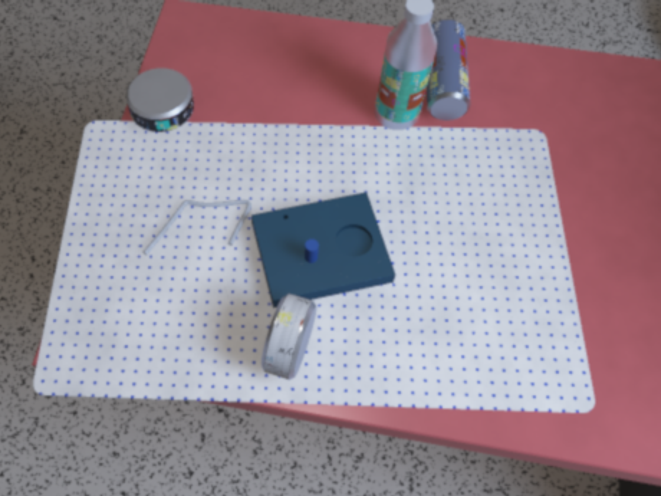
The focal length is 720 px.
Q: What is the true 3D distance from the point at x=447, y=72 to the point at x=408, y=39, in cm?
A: 12
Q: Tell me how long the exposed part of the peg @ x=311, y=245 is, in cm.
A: 3
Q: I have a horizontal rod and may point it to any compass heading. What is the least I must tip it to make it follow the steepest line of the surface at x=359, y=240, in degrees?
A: 1
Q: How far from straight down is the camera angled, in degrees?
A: 30
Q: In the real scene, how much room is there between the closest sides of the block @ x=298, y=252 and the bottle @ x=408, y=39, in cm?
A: 12
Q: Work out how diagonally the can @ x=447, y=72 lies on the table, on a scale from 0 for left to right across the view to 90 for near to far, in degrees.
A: 88
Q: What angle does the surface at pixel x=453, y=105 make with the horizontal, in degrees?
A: 90
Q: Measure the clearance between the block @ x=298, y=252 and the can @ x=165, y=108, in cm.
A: 17
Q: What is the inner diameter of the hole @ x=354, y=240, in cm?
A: 4
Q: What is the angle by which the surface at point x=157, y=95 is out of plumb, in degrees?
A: 90
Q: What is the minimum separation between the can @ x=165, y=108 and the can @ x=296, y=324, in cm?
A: 30
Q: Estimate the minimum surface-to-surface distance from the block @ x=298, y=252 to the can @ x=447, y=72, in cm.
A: 15
